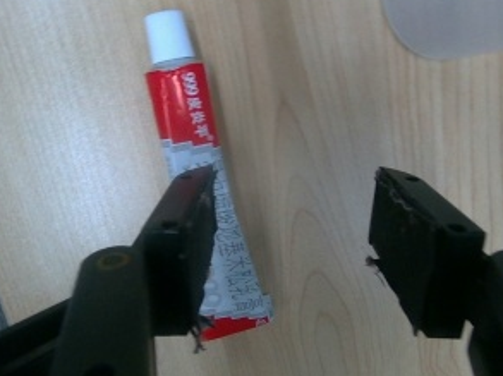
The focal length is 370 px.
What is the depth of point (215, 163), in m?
0.134
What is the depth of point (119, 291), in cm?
6.2
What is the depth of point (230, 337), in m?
0.167
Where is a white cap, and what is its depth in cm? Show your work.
Position in the image: (167, 33)
Endpoints: (163, 10), (173, 59)
Size in pixels = sqrt((173 - 163)^2 + (59 - 10)^2) = 50 px
Actual size: about 1.6 cm
Depth = focal length * actual size / size in pixels = 370 * 1.6 / 50 = 11.8 cm
